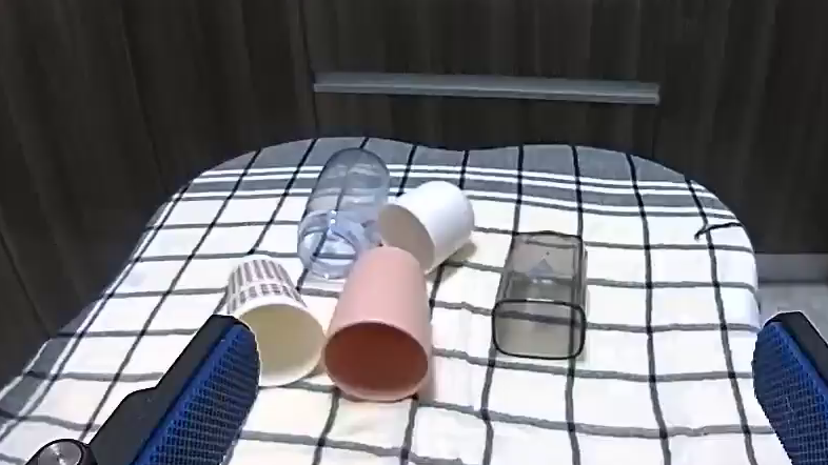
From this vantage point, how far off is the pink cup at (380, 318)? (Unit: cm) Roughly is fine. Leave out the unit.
40
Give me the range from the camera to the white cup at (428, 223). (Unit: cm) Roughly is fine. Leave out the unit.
52
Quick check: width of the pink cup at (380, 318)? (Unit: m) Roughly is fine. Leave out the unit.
0.07
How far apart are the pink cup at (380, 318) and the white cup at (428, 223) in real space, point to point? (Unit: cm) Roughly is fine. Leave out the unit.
13
